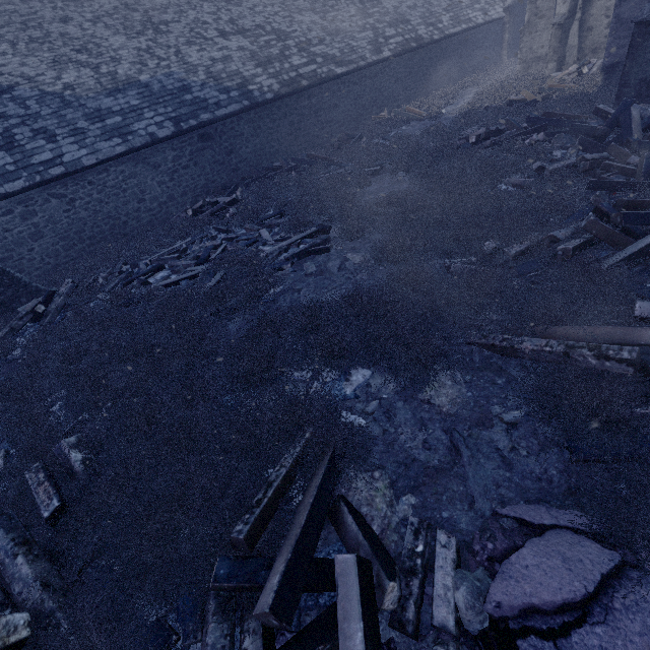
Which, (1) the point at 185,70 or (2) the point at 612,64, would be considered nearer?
(2) the point at 612,64

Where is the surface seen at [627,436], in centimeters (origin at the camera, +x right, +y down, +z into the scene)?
(235, 87, 253)

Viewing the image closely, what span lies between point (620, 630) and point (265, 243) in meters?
8.22

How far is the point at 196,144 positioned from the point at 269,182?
3.09 m

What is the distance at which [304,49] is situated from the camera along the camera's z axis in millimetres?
15352

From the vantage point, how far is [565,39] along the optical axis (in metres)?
13.2

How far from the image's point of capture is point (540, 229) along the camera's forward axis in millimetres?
5102

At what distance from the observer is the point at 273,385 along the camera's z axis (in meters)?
4.27

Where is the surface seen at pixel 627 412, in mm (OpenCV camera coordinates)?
(2533, 736, 2725)

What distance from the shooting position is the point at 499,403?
3270mm

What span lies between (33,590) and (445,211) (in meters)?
7.51

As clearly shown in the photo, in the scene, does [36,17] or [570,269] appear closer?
[570,269]

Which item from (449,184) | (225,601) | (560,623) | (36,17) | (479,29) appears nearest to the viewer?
(560,623)

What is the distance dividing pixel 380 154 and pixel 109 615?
1294 cm

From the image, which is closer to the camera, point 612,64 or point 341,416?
point 341,416

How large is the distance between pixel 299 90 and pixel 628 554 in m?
17.4

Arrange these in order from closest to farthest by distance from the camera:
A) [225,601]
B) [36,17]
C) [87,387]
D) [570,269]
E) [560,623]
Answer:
[560,623] → [225,601] → [570,269] → [87,387] → [36,17]

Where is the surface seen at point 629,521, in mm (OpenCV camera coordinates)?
(2110, 1363, 2254)

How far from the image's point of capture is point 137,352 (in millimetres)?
5629

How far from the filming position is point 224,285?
6.67 m

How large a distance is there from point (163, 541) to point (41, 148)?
1317 cm

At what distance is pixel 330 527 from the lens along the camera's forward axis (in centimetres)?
290

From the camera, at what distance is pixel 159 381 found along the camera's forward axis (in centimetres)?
480
